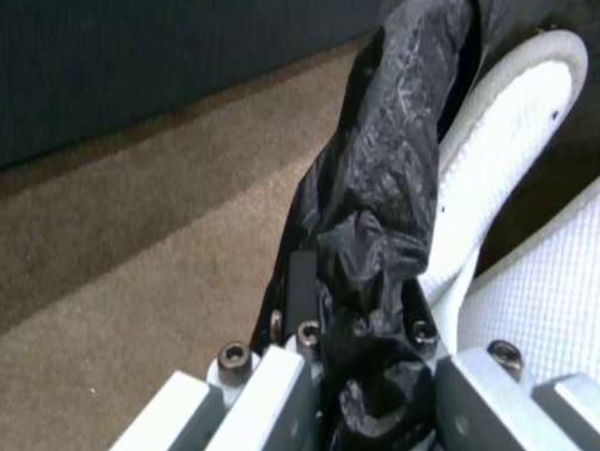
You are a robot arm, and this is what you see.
point (42, 376) camera distance: 15.2 in.
farthest of point (90, 280) and point (35, 9): Point (90, 280).
camera depth of point (47, 234): 17.7 in.
point (122, 371) depth (from camera): 16.3 in.
camera-to-point (77, 227) distance: 18.4 in.
